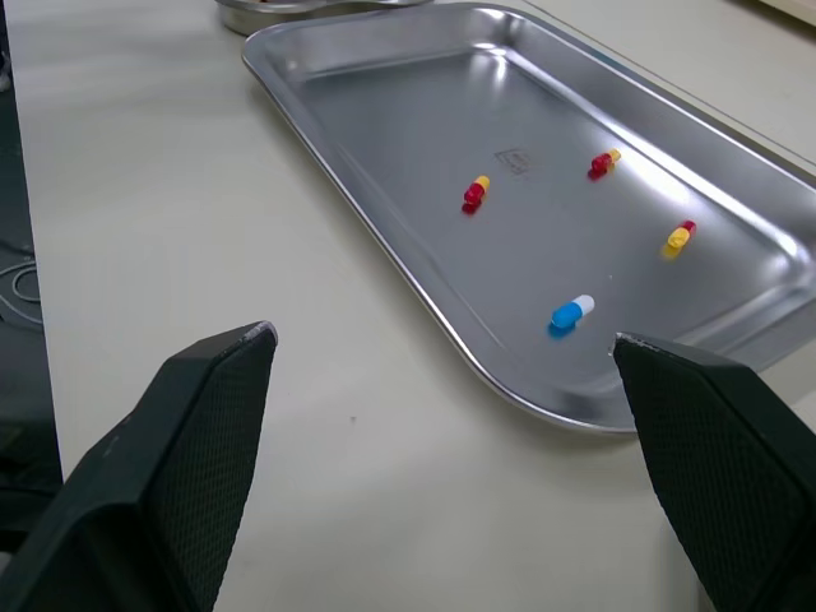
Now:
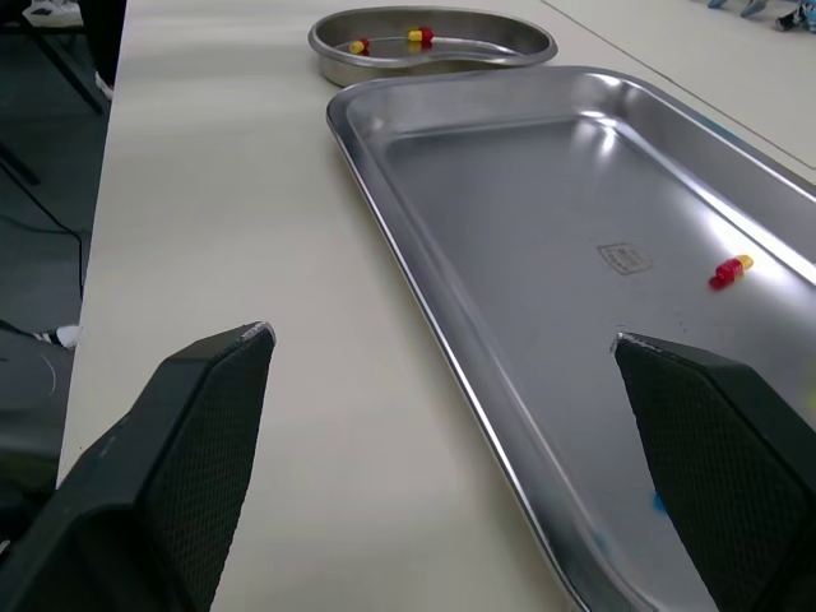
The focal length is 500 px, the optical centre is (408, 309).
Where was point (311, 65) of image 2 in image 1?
[211, 15]
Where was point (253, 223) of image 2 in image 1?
[190, 162]
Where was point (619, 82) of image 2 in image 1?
[503, 14]
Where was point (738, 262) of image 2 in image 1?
[609, 155]
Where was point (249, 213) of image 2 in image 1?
[185, 154]
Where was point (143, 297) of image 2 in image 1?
[101, 232]
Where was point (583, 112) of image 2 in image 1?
[476, 45]
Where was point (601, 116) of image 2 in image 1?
[492, 47]
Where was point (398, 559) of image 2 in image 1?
[362, 391]
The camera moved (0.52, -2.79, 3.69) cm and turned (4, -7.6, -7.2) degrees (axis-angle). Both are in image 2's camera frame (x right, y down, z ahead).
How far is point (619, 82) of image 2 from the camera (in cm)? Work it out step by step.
In image 1: (503, 14)
Lens distortion: small
With the camera's turn undone = (503, 14) rotated by (-4, 7.6, 7.2) degrees = (604, 67)
Disparity in x = 604 − 619 = -15 px
Pixels from centre = 604 − 408 = 196 px
Depth = (focal length × move right − pixels from centre × move ahead) ÷ disparity = (500 × 0.52 − 196 × 3.69) ÷ (-15) = (260 − 723.24) ÷ (-15) = -463.24 ÷ (-15) = 30.9 cm
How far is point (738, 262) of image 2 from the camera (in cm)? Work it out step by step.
In image 1: (609, 155)
Lens distortion: small
With the camera's turn undone = (609, 155) rotated by (-4, 7.6, 7.2) degrees = (703, 215)
Disparity in y = 215 − 262 = -47 px
Pixels from centre = 215 − 309 = -94 px
Depth = (focal length × move down − pixels from centre × move ahead) ÷ disparity = (500 × (-2.79) − (-94) × 3.69) ÷ (-47) = (-1395 − (-346.86)) ÷ (-47) = -1048.14 ÷ (-47) = 22.3 cm
